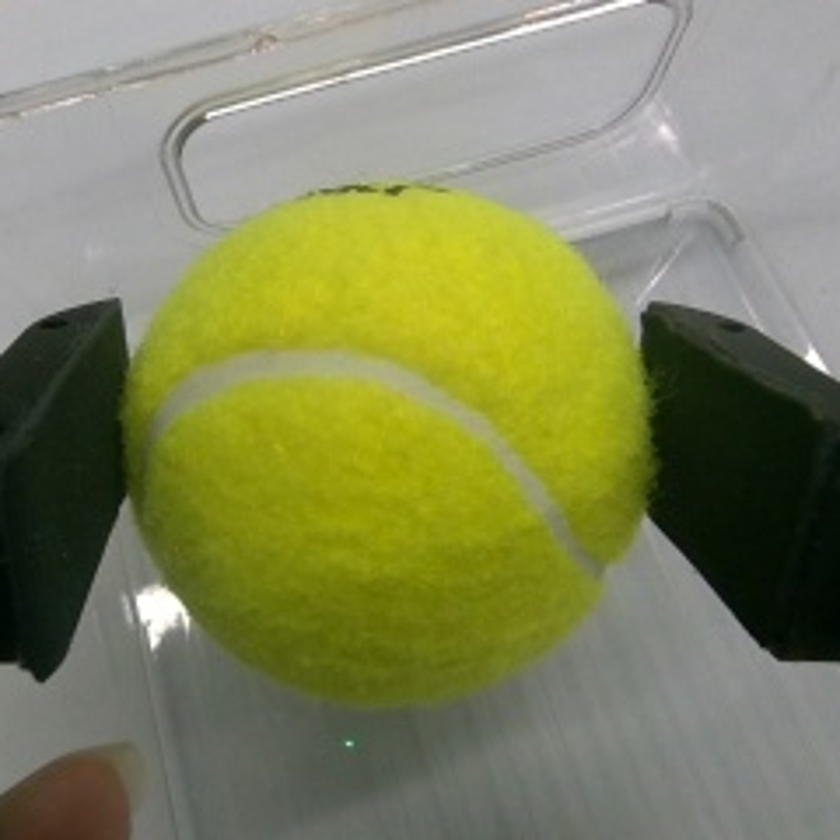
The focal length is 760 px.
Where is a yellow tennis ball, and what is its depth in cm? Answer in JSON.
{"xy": [386, 435], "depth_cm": 6.5}
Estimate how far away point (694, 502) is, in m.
0.09
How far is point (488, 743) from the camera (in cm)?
12.9
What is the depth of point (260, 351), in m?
0.07
